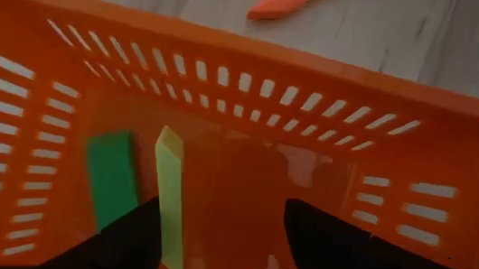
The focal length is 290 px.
**Question:** Quick one: is the orange bin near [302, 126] leftward of the tool tip?
**Answer:** No.

**Question:** Check: the green eraser near [110, 156] lies to the left of the end effector?
**Answer:** Yes.

**Question:** Would the gripper still be short of the orange bin after advancing 30 mm in the direction it points?
**Answer:** No.

**Question:** How far must I push the gripper forward so the fingertips line up with the green eraser near [110, 156]? No need to be exact. Tell me briefly.
**Answer:** It's 22 mm.

